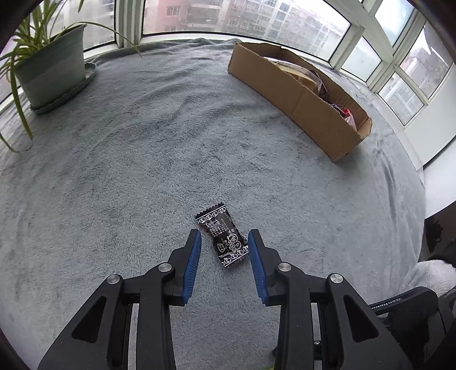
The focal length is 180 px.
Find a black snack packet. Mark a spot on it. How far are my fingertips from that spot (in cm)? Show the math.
Where the fingertips would meet: at (224, 235), depth ≈ 13.1 cm
Black snack packet: at (230, 246), depth ≈ 13.1 cm
Ahead = object depth - fingertip depth = 13.1 - 13.1 = 0.0 cm
Right of the fingertips ≈ 0.5 cm
Down from the fingertips ≈ 0.9 cm
Straight-line distance = √(ahead² + right² + down²) = √(0.0² + 0.5² + 0.9²) = 1.0 cm
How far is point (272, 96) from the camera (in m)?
0.236
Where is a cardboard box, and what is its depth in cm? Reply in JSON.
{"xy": [320, 121], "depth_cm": 20.0}
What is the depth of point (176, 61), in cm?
26.1
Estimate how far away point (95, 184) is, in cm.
13.2
